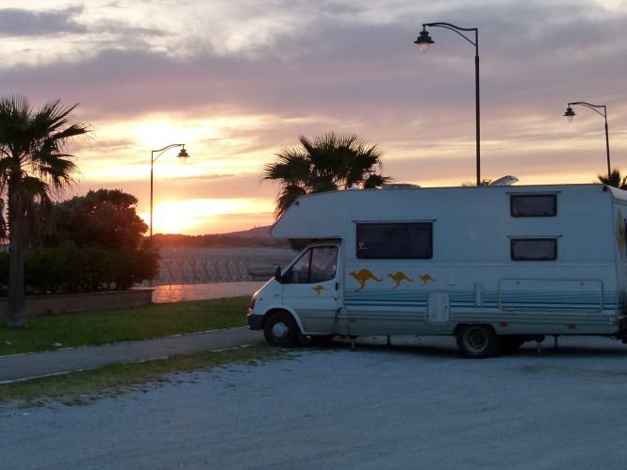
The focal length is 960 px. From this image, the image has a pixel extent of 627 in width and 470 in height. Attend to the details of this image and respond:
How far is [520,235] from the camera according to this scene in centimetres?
1663

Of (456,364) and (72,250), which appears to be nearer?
(456,364)

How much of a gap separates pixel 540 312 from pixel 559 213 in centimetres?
174

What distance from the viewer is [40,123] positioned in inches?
827

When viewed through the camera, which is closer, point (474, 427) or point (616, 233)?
point (474, 427)

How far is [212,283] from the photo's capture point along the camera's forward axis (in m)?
46.0

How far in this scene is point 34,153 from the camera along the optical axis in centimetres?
2113

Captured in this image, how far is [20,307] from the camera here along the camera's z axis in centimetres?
2139

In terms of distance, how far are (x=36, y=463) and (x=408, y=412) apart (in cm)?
439

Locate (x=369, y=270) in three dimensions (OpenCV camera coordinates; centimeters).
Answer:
(103, 66, 1779)

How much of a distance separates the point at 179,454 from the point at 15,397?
376 cm

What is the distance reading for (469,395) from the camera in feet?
40.8

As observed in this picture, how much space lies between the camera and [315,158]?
1089 inches

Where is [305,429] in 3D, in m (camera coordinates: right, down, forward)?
(-0.09, 2.03, 10.06)

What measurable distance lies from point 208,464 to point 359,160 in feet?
65.2

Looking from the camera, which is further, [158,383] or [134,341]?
[134,341]

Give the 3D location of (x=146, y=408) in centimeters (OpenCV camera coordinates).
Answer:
(-194, 202, 1134)

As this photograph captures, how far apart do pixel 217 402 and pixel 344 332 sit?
6.38 m

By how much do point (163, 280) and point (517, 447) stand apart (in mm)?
38543

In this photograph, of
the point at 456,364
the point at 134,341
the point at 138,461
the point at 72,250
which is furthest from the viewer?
the point at 72,250

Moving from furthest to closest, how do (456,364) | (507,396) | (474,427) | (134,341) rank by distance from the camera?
(134,341) > (456,364) > (507,396) > (474,427)

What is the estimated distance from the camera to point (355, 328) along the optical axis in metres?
17.9

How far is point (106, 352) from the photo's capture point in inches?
667
